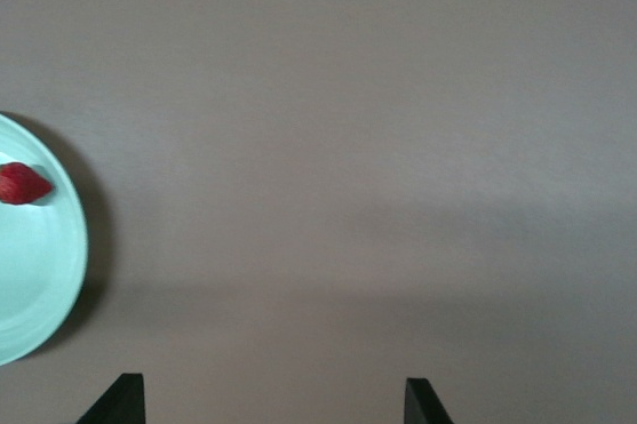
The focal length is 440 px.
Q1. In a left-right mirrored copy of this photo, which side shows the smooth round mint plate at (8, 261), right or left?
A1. right

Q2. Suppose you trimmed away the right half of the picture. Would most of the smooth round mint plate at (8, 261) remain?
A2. yes

